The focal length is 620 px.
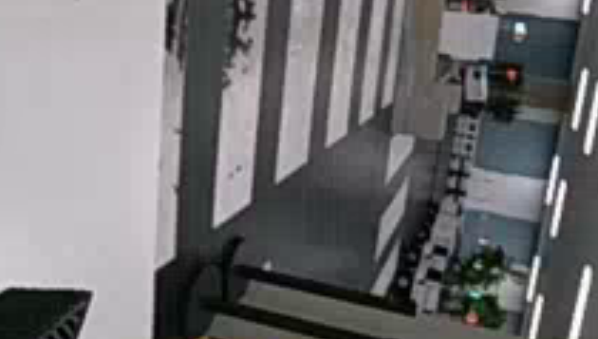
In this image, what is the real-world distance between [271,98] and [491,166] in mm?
10337

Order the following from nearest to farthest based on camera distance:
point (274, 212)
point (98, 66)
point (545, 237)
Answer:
1. point (98, 66)
2. point (274, 212)
3. point (545, 237)

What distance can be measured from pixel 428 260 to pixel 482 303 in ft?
4.390

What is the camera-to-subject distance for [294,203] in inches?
150.45

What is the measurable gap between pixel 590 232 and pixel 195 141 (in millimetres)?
7871

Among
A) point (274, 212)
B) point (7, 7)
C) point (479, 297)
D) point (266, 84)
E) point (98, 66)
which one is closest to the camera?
point (7, 7)

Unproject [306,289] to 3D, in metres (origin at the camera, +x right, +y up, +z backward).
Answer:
(0.034, -0.551, -2.914)

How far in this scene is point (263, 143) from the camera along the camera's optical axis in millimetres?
3099

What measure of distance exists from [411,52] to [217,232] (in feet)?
14.712

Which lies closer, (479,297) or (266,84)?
(266,84)

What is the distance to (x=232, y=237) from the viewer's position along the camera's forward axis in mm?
2956

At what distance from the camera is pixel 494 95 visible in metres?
12.442

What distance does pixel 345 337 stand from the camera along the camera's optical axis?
2.466m

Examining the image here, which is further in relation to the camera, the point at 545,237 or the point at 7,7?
the point at 545,237

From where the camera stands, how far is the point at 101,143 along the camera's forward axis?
22.85 inches

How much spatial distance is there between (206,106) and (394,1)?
365.6cm

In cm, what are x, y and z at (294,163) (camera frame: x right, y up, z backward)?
(-2.4, 3.9, -367.0)

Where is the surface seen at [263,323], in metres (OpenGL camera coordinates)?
(-0.143, -0.620, -2.556)

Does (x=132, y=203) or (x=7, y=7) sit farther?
(x=132, y=203)

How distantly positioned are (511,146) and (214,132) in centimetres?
1091.8

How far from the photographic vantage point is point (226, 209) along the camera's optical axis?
9.241 ft

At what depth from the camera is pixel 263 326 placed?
9.256ft

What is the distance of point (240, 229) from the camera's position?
3042 millimetres
